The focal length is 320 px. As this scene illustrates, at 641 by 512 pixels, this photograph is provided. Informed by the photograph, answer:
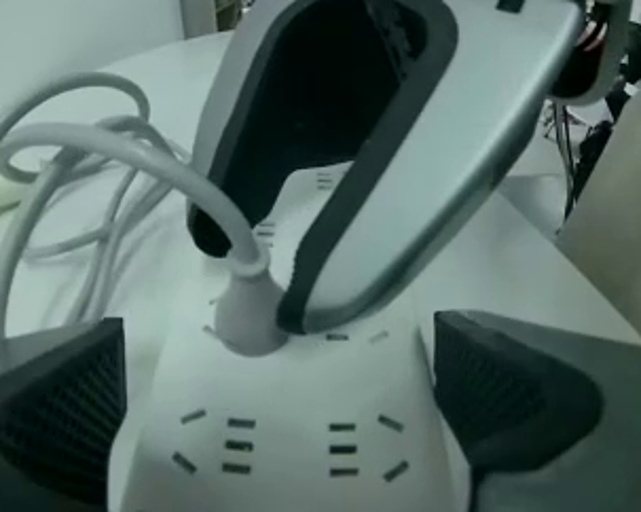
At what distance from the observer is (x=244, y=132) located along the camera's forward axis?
0.302 feet

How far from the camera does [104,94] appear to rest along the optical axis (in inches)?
13.03

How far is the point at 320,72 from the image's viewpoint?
0.104 m

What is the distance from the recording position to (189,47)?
519mm

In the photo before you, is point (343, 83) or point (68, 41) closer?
point (343, 83)

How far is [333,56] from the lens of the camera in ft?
0.332

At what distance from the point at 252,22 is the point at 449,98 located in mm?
81

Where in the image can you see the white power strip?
(290, 502)

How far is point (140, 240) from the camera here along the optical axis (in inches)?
6.61

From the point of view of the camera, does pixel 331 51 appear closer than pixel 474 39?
No

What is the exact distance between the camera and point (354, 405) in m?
0.099

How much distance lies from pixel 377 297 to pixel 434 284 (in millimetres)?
86

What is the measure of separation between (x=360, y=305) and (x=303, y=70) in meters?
0.082

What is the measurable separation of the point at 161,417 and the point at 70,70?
0.630 meters

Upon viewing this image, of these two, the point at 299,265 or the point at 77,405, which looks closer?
the point at 77,405

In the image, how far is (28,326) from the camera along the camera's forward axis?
0.405 ft

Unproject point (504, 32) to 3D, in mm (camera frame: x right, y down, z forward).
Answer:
(51, -56, 66)

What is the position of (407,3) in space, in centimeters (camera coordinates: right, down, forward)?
(3.0, -7.8, 7.9)
